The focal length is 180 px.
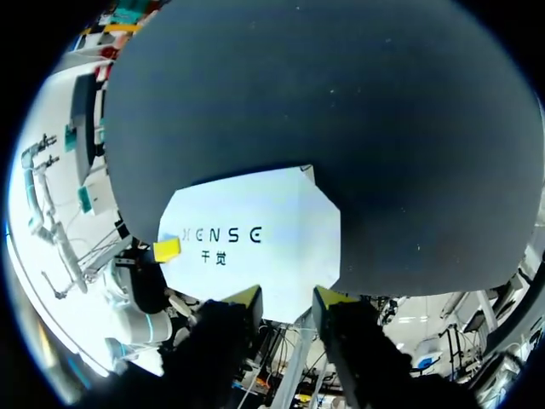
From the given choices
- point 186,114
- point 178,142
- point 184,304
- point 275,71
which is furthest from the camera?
point 184,304

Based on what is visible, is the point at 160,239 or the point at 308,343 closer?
the point at 160,239

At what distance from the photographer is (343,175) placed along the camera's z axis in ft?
0.61

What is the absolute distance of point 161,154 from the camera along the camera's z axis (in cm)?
26.2

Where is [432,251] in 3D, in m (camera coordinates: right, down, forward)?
(0.203, 0.045, 0.181)

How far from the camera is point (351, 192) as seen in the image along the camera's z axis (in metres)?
0.19

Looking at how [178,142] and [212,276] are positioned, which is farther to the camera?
[178,142]

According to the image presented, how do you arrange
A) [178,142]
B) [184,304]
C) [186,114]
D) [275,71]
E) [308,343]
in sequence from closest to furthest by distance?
[275,71], [186,114], [178,142], [308,343], [184,304]

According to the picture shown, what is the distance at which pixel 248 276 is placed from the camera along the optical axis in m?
0.17

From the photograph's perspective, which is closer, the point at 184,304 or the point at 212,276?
the point at 212,276

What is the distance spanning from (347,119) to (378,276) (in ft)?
0.69

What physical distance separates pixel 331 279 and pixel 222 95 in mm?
256

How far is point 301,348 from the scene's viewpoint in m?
0.81

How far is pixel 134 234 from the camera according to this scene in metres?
0.46

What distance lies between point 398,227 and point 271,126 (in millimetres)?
194

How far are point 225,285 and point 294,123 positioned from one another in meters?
0.19

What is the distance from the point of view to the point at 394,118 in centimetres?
13.9

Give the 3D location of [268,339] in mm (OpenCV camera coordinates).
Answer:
(-136, 1004, 1238)

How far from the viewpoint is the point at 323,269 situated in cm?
16.0

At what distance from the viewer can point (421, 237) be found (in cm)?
18.0

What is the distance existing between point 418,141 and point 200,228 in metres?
0.27

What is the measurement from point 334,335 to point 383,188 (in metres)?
0.16

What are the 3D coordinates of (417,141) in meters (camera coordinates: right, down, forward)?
(0.142, -0.083, 0.139)
